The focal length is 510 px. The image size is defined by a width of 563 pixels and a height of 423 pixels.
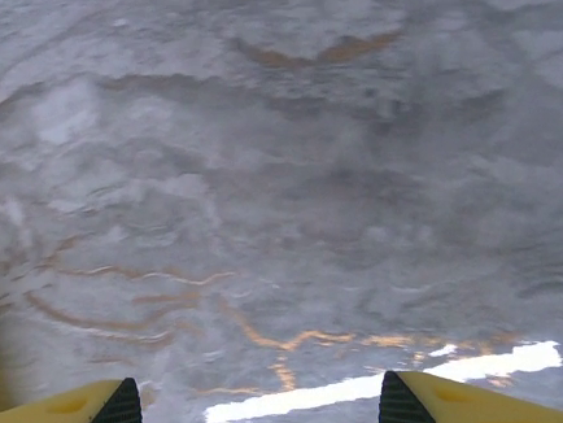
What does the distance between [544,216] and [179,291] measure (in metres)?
0.09

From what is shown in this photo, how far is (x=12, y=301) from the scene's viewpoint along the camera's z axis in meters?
0.16

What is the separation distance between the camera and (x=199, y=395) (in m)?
0.15

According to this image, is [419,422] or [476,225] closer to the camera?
[419,422]

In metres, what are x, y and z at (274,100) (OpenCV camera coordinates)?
(-0.002, -0.027, 0.126)

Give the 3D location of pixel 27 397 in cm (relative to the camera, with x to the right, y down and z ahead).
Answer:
(-8.7, 6.4, 16.8)

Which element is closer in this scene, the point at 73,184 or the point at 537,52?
the point at 537,52

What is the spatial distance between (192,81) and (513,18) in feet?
0.25

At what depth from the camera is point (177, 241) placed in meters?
0.14

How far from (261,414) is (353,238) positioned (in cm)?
5.9

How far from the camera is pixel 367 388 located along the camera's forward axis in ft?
0.44

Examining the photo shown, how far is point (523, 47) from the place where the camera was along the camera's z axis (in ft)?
0.36

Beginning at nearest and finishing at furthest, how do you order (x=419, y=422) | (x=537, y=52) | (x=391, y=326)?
(x=419, y=422) → (x=537, y=52) → (x=391, y=326)

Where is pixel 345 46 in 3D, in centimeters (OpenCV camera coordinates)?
(1.5, -3.9, 11.9)

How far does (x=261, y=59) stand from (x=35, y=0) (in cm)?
6.8

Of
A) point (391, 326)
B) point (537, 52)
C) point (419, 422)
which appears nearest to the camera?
point (419, 422)

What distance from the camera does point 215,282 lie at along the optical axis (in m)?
0.14

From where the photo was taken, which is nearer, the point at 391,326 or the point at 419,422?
the point at 419,422

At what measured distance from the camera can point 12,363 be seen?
16.7 centimetres

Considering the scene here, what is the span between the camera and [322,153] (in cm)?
12.5

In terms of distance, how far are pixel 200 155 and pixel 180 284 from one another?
0.04 meters

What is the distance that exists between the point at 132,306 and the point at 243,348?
0.117 feet

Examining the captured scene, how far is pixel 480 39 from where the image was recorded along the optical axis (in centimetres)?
11.1
